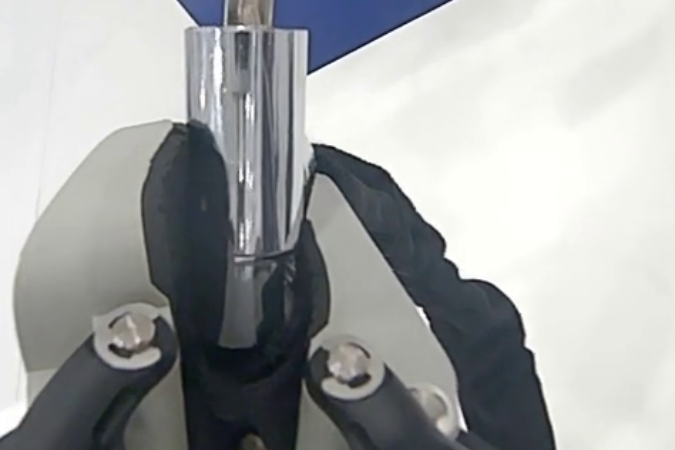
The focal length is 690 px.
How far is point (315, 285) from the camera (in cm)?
10.4
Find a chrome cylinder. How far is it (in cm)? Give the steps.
Location: (248, 77)
Endpoints: (245, 25), (253, 341)
Size in the image = √((253 - 245)² + (341 - 25)²) = 316 px
True size ≈ 5.0 cm
Depth = focal length · true size / size in the image = 690 · 5.0 / 316 = 10.9 cm
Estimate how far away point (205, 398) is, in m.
0.105
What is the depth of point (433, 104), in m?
0.493
